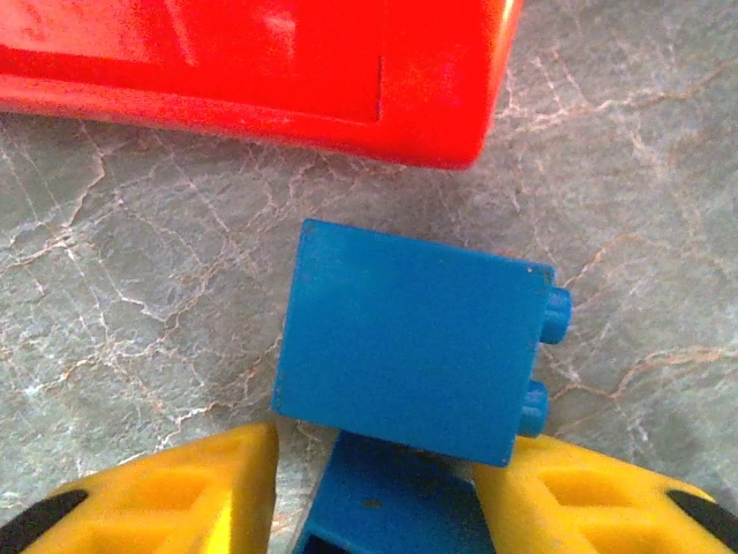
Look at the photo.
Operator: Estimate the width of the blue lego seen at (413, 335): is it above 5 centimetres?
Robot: no
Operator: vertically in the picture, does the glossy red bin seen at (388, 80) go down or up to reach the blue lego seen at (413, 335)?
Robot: down
